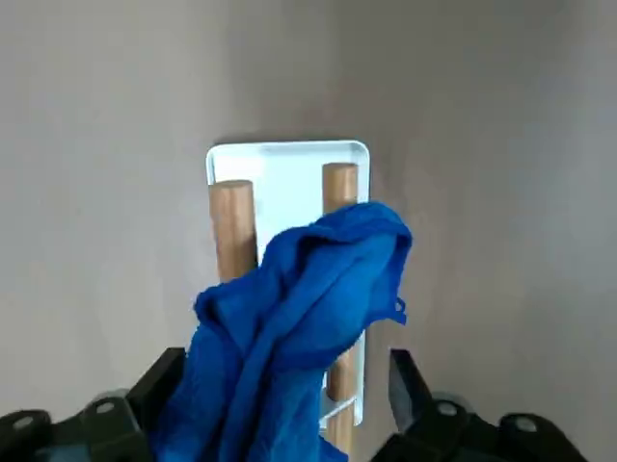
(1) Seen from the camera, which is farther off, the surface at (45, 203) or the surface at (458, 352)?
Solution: the surface at (458, 352)
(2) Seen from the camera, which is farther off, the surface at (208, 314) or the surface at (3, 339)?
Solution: the surface at (3, 339)
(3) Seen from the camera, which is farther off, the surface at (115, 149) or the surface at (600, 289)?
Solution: the surface at (600, 289)
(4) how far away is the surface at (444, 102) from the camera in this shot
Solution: 24.2 cm
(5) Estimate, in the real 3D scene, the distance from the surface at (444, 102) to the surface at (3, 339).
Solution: 37.8 cm
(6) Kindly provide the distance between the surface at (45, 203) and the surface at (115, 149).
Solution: 6.6 cm
